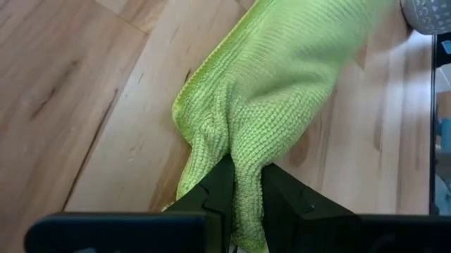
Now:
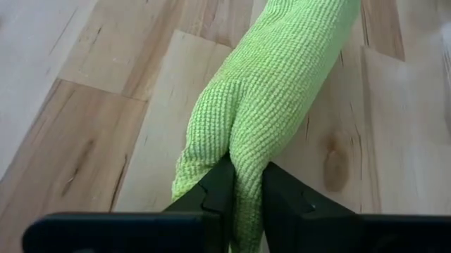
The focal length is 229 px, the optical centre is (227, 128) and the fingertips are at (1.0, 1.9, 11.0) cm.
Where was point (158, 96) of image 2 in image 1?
[160, 32]
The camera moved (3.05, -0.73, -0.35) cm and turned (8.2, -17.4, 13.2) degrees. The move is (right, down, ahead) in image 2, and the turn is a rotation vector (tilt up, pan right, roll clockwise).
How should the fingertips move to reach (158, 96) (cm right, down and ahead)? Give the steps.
Match in image 1: (160, 32)
Lens distortion: small
With the camera's turn undone = (160, 32) rotated by (-8.2, 17.4, -13.2) degrees = (218, 81)
Shift in x = 218 − 158 = 60 px
Pixels from centre = 218 − 227 = -9 px
Depth = (focal length × move right − pixels from centre × move ahead) ÷ shift = (229 × 3.05 − (-9) × (-0.35)) ÷ 60 = (698.45 − 3.15) ÷ 60 = 695.3 ÷ 60 = 11.6 cm
Right of the camera = (x − centre x) × depth ÷ focal length = (158 − 227) × 11.6 ÷ 229 = -3.5 cm
Down from the camera = (y − centre y) × depth ÷ focal length = (96 − 128) × 11.6 ÷ 229 = -1.6 cm
Offset = (right, down, depth) − fingertips = (-3.5, -1.6, 11.6) − (1.0, 1.9, 11.0) = (-4.5, -3.5, 0.6) cm
Between the fingers? no
